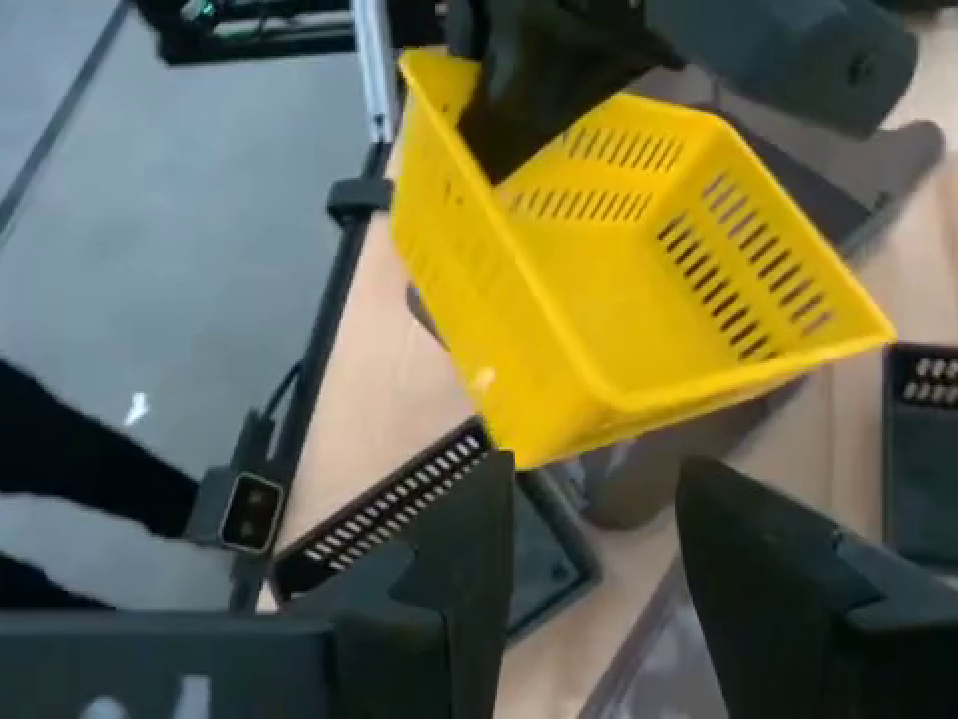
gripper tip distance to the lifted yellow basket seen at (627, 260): 17.8 cm
